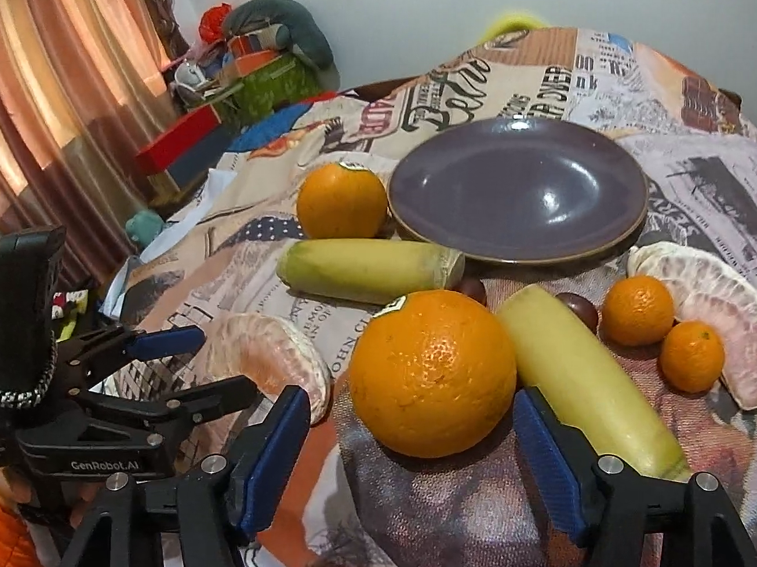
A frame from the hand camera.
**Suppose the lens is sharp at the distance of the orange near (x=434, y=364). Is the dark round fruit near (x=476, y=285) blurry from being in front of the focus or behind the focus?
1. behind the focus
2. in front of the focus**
1

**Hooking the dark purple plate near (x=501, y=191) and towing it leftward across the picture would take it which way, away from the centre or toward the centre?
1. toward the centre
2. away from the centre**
1

